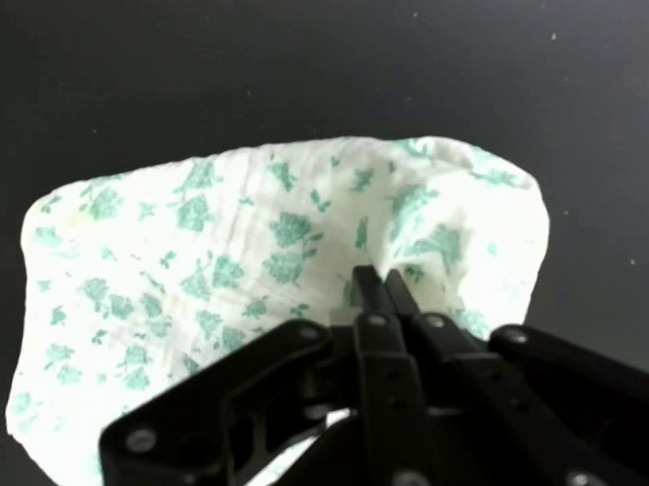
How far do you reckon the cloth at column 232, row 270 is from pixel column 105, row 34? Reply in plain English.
The distance separating the cloth at column 232, row 270 and pixel column 105, row 34 is roughly 10.2 centimetres.
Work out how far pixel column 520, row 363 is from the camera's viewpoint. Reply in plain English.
Looking through the camera, pixel column 520, row 363 is about 11.7 centimetres away.
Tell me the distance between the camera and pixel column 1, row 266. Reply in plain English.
The depth at pixel column 1, row 266 is 22.1 centimetres.
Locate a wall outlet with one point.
I can't answer that: there isn't a wall outlet in the photo.
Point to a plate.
I'd need a view that shows the plate, and this one doesn't.
